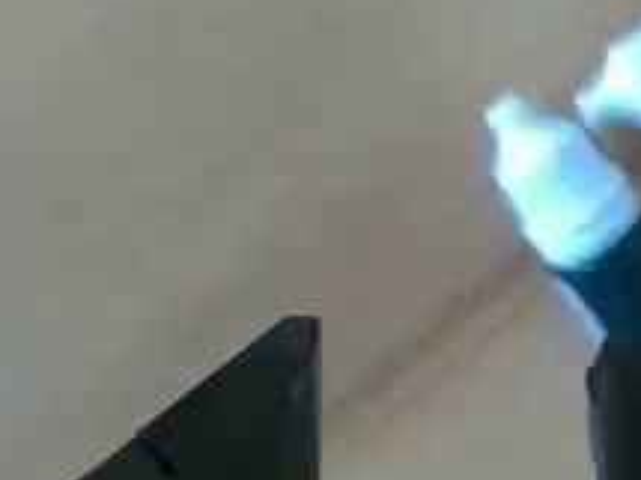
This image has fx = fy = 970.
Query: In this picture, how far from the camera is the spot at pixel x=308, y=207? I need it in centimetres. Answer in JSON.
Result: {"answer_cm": 13.4}
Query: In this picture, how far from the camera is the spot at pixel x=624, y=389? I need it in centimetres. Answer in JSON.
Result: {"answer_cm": 9.3}
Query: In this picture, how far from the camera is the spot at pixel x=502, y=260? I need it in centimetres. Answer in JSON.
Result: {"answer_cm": 13.8}
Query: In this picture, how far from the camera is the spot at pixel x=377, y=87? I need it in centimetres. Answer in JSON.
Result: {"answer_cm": 13.1}
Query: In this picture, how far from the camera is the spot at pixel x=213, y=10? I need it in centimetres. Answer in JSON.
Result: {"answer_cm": 12.7}
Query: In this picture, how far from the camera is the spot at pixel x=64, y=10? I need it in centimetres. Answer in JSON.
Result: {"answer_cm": 12.5}
